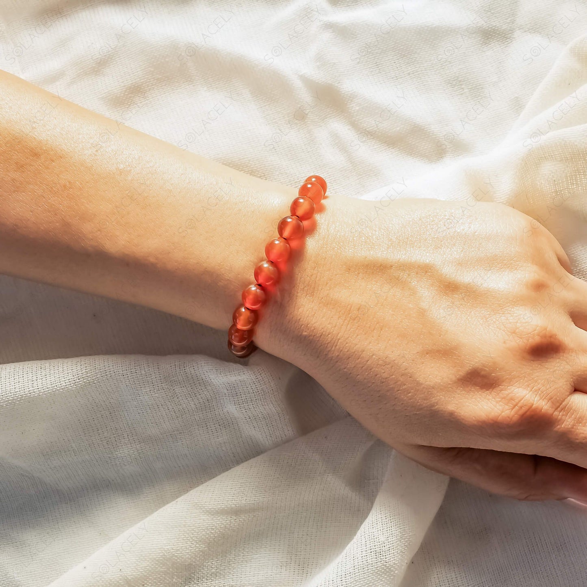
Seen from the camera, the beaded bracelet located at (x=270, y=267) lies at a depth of 25.2 centimetres.
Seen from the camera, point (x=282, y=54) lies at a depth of 29.8 centimetres.
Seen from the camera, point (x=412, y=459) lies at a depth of 26.1 centimetres.
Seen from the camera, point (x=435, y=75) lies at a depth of 29.6 centimetres.
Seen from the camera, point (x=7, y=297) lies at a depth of 27.9 centimetres.
